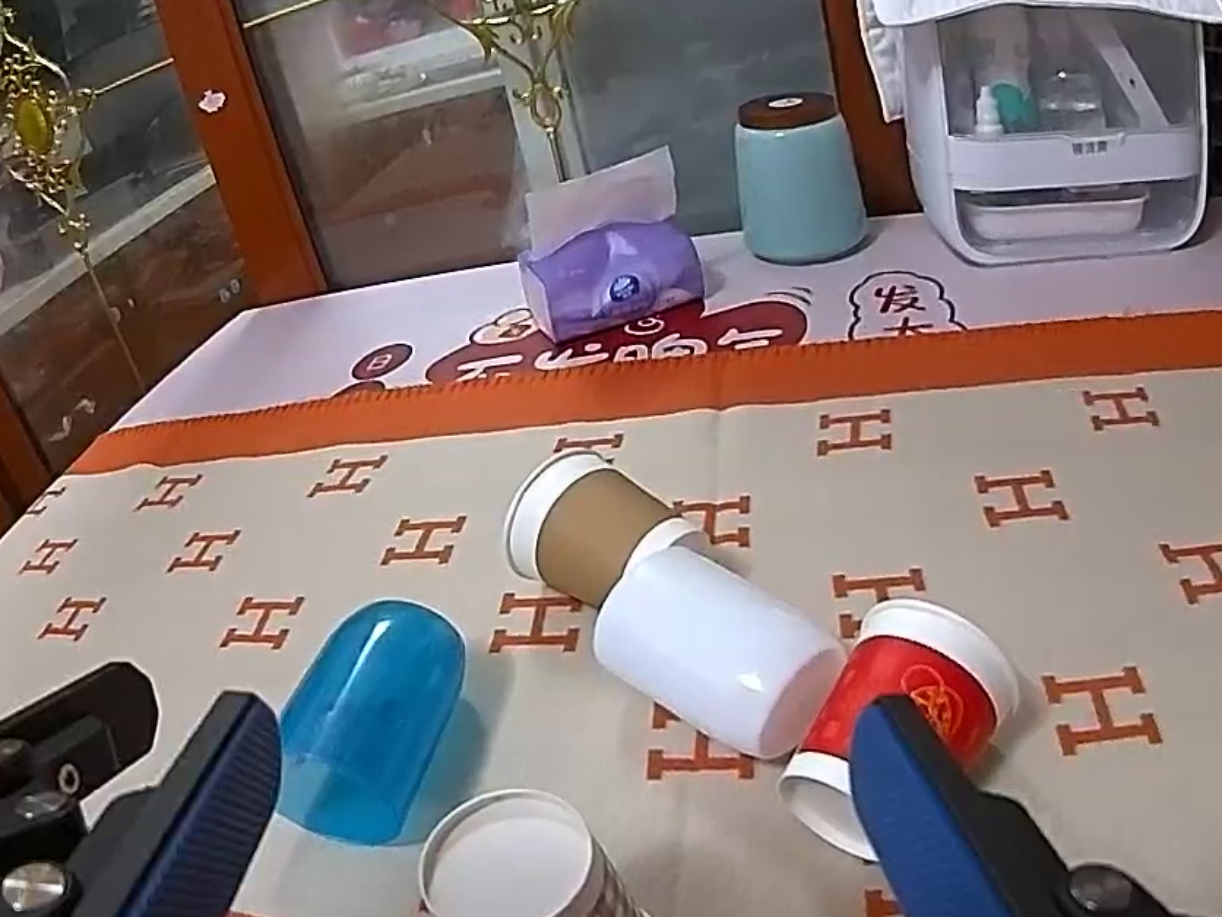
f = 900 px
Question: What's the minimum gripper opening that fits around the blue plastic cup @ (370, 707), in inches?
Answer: 2.5 inches

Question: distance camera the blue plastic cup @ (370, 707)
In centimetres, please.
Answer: 34.9 centimetres

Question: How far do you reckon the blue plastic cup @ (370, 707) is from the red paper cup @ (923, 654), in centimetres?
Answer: 21.5 centimetres

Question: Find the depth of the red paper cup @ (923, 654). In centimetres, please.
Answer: 28.9 centimetres

